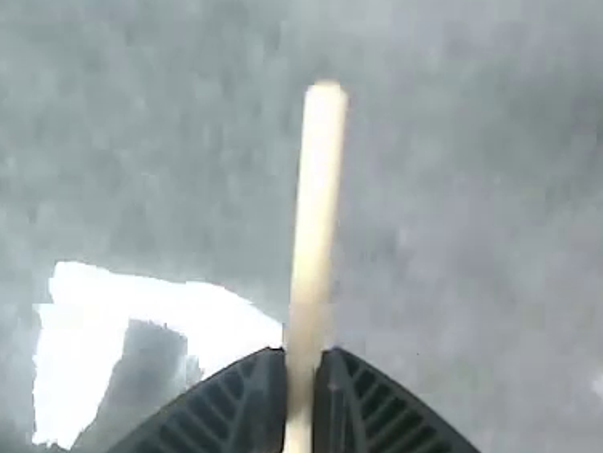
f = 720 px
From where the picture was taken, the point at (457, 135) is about 23.0 centimeters away.
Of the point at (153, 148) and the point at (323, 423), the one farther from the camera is the point at (153, 148).
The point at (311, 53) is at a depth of 23.4 centimeters.
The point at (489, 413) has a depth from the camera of 23.7 centimeters.
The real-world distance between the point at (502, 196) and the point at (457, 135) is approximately 2.4 centimeters.
